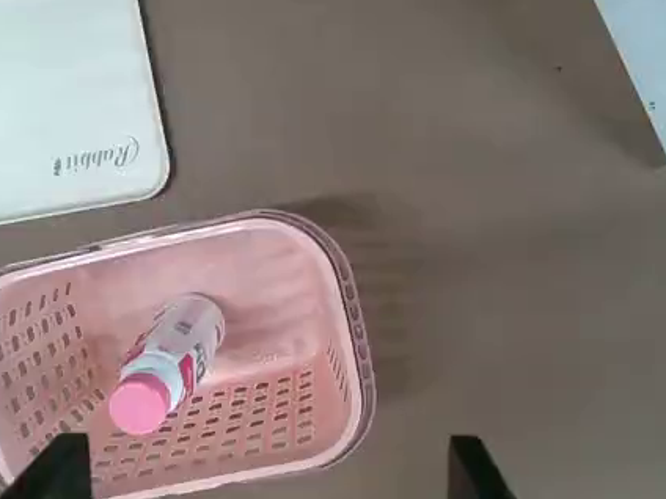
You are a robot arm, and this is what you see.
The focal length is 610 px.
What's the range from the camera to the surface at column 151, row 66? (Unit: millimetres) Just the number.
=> 564
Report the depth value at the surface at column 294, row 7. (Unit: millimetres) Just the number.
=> 563
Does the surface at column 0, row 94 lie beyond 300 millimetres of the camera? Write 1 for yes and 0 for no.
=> 1
